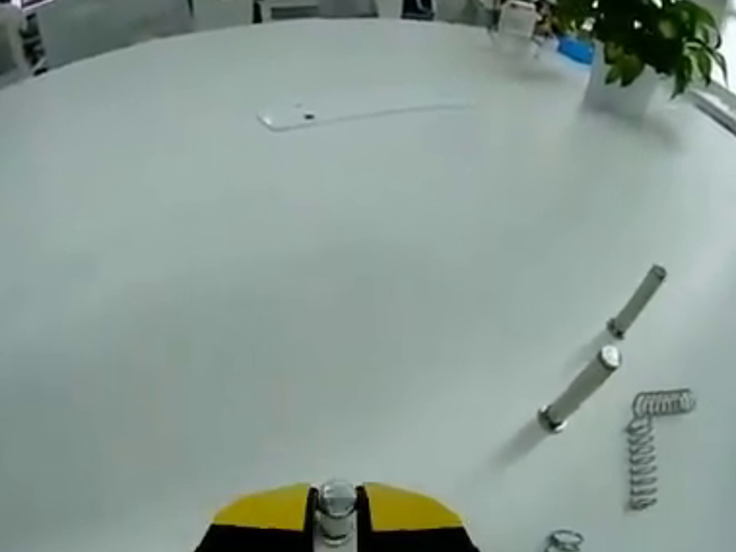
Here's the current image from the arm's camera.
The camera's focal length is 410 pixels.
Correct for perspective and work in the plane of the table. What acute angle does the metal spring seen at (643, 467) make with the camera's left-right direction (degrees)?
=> 78 deg
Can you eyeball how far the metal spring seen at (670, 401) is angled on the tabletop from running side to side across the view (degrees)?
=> 2 deg
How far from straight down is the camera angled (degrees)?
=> 46 deg
